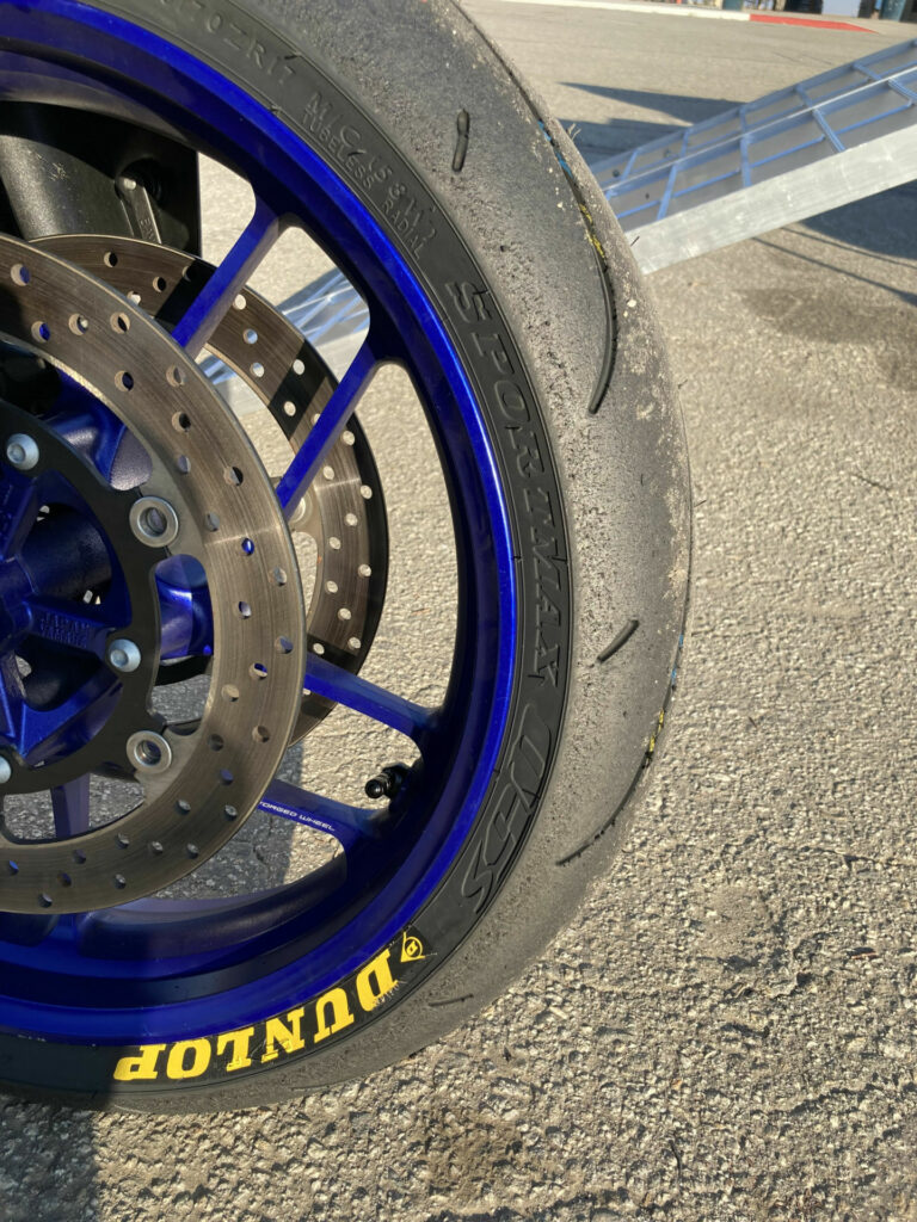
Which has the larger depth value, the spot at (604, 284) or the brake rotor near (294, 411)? The brake rotor near (294, 411)
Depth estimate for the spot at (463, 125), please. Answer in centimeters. 71.4 centimeters
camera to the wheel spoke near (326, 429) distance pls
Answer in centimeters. 78.3 centimeters
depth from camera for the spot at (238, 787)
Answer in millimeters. 767 millimeters
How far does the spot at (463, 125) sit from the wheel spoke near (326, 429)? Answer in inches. 6.1 inches
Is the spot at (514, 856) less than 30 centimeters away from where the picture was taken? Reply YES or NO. NO
